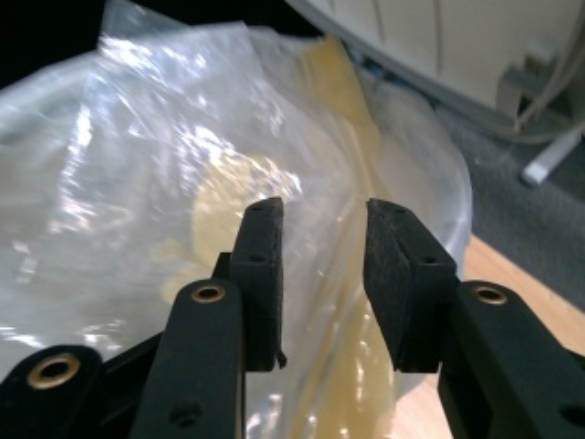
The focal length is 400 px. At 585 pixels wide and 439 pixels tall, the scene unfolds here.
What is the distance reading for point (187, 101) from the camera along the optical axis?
0.218 metres

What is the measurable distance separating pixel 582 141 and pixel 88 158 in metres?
1.864

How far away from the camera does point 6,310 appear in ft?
0.499

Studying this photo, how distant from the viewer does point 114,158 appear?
0.209 meters

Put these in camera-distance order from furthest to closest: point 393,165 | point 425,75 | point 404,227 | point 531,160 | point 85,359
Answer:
point 531,160 → point 393,165 → point 425,75 → point 404,227 → point 85,359

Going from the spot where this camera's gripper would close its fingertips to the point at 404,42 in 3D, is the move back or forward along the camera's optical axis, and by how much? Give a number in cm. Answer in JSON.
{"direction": "forward", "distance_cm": 5.8}

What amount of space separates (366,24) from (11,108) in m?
0.165

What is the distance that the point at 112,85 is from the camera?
0.657 feet

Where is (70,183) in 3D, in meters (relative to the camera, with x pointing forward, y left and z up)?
(0.201, 0.113, 0.018)

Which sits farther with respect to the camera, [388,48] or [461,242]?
[388,48]

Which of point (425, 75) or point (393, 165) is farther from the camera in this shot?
point (393, 165)

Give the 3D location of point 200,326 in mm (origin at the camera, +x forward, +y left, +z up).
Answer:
(63, 15, -17)

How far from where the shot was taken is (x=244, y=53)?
0.221 meters

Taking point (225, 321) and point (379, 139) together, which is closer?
point (225, 321)

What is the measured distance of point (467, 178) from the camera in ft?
0.555

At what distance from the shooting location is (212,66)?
0.218m

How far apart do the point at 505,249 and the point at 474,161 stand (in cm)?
37.0

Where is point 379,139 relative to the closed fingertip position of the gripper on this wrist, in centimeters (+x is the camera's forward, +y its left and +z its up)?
(9.4, -3.6, 4.8)

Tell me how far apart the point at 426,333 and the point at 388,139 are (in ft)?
0.460

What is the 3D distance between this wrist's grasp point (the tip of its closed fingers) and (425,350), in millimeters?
42

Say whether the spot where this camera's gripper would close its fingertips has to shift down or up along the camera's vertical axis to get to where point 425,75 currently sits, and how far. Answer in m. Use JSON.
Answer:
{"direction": "up", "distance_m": 0.070}

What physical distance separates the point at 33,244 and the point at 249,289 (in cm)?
16.1

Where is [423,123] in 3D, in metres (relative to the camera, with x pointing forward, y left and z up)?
(0.185, -0.061, 0.045)

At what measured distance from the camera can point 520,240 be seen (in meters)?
1.246

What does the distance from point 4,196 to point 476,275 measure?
1.378 feet

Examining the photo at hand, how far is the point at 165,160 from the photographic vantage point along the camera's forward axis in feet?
0.724

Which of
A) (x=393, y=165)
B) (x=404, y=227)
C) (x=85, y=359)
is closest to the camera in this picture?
(x=85, y=359)
